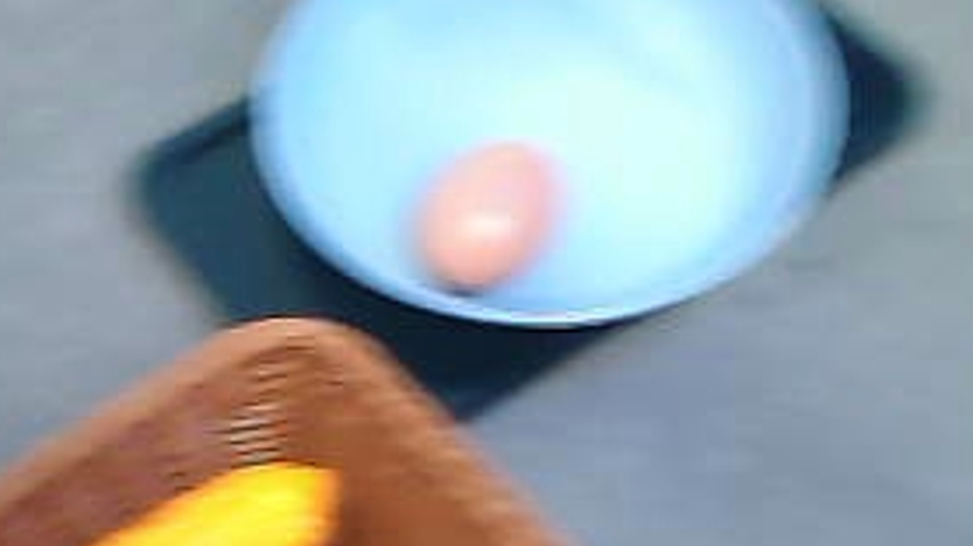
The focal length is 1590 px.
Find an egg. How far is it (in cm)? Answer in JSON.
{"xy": [495, 204], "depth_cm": 55.5}
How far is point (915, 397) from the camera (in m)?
0.544
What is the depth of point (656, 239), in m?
0.579
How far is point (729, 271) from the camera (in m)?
0.553
